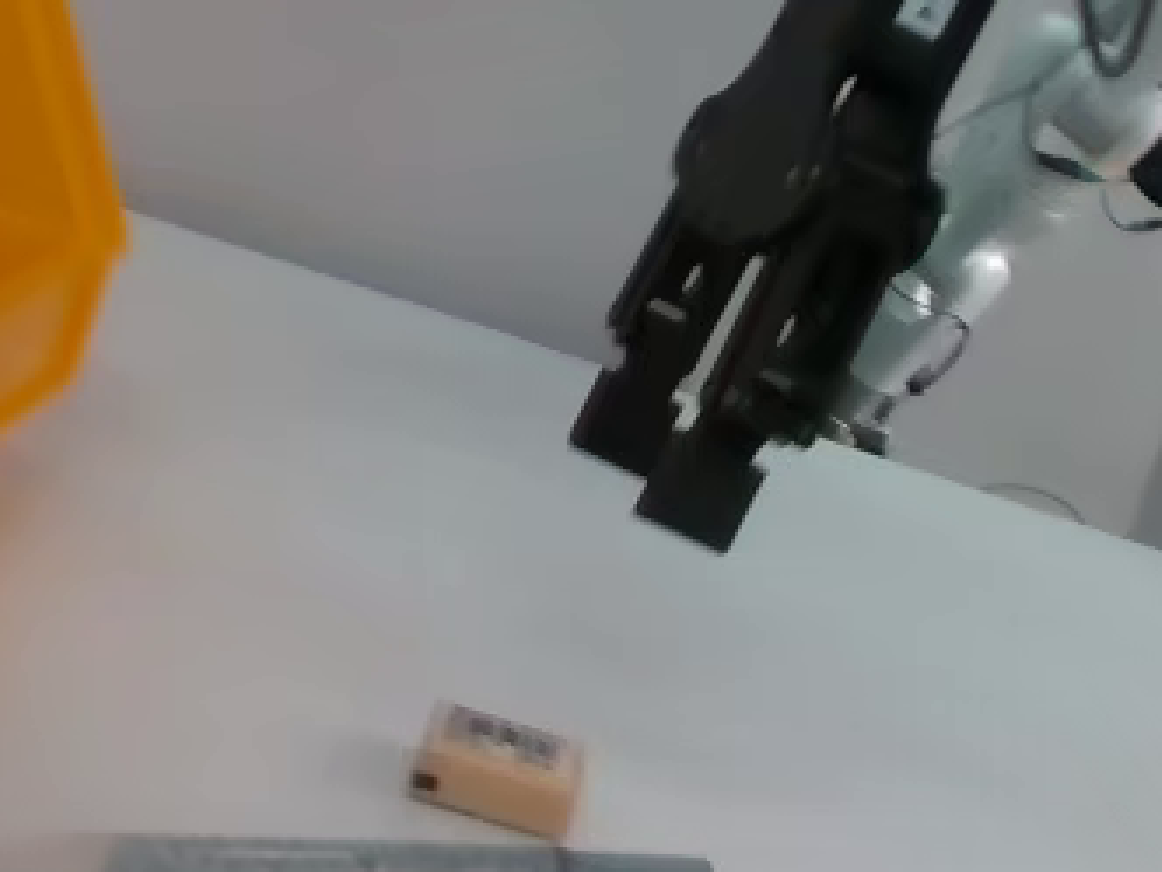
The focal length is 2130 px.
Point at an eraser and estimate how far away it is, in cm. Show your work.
Location: (502, 765)
Opposite edges: (416, 747), (577, 796)
Size in pixels = √((577 − 416)² + (796 − 747)²) = 168 px
True size ≈ 3.2 cm
Distance = focal length × true size ÷ size in pixels = 2130 × 3.2 ÷ 168 = 40.6 cm
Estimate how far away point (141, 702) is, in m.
0.417
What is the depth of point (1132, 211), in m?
2.360
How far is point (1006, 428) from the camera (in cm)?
245.0
